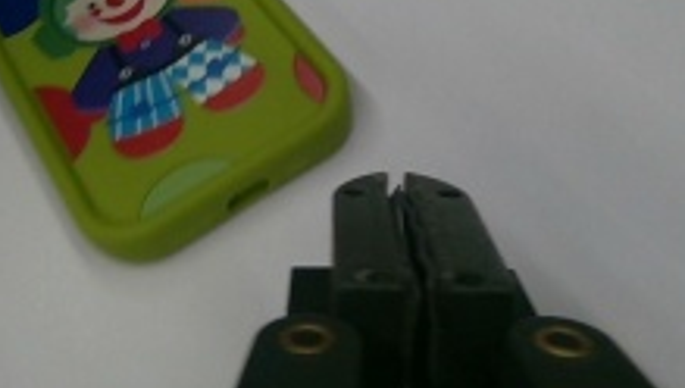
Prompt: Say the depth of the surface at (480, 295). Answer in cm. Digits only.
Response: 7.4

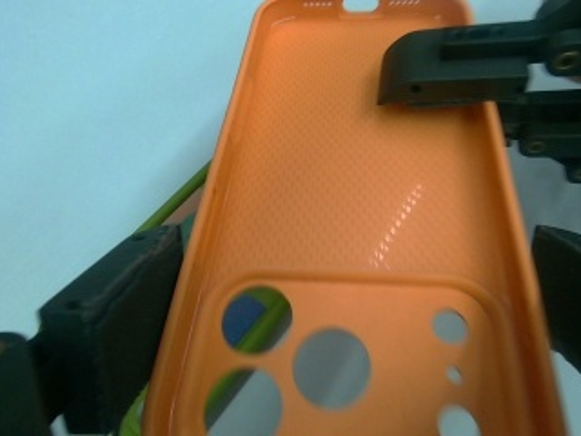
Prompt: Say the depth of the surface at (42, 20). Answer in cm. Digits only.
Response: 25.2

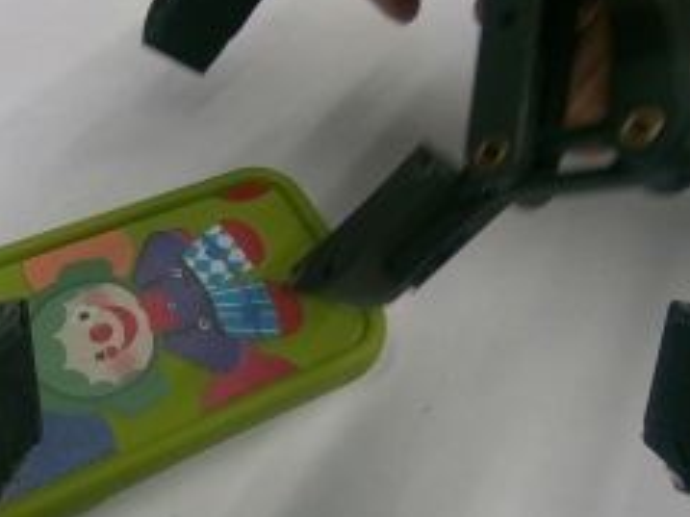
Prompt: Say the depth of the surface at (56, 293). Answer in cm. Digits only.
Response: 16.3

